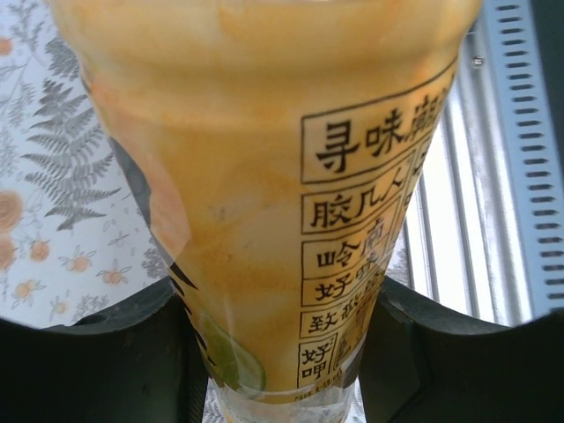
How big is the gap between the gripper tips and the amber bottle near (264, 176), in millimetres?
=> 106
